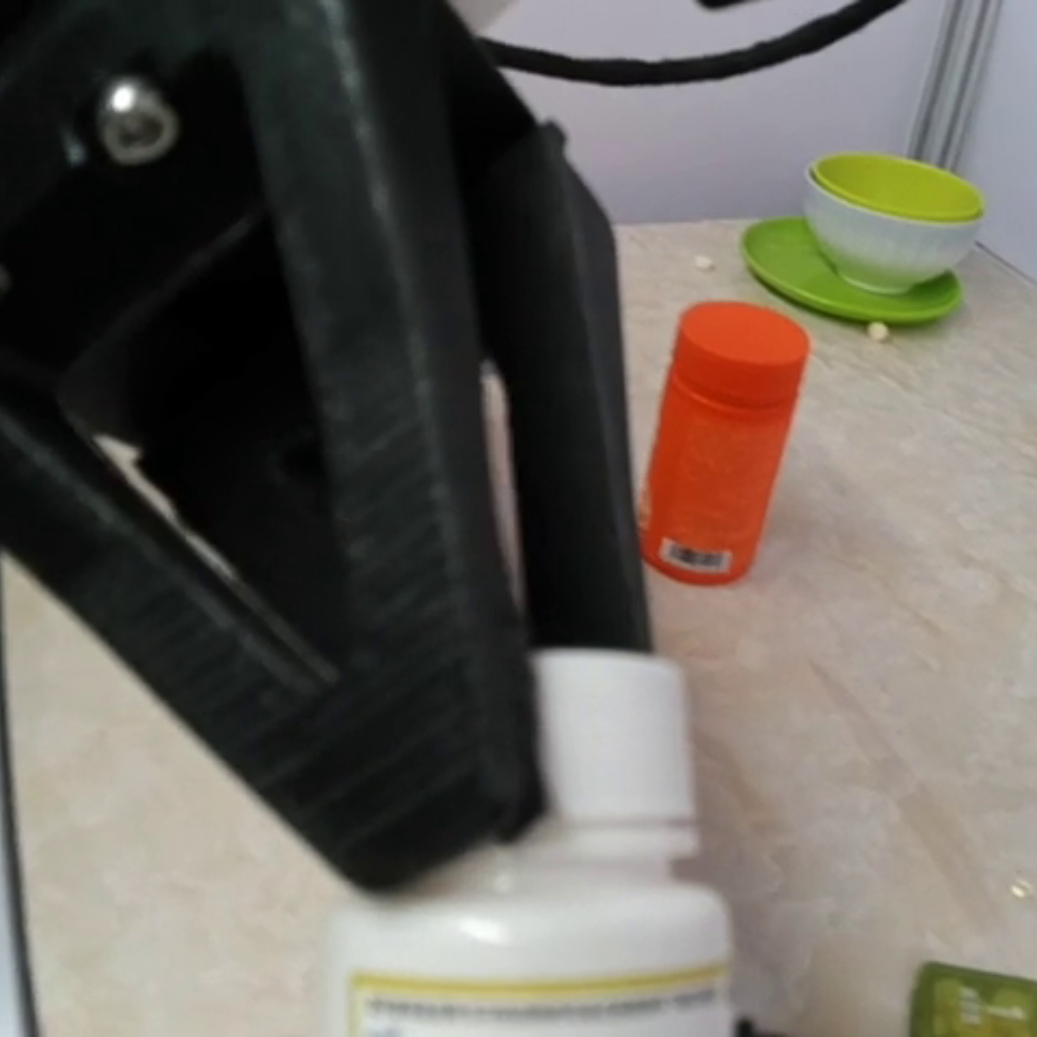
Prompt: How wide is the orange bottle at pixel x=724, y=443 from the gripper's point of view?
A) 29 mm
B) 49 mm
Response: B

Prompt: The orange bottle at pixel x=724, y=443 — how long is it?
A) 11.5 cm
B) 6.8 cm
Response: A

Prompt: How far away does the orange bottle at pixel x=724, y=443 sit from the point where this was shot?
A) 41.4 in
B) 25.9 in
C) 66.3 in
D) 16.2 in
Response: D

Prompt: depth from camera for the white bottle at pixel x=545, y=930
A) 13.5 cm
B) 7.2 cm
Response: B

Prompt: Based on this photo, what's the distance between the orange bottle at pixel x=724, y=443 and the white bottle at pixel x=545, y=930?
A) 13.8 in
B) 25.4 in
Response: A

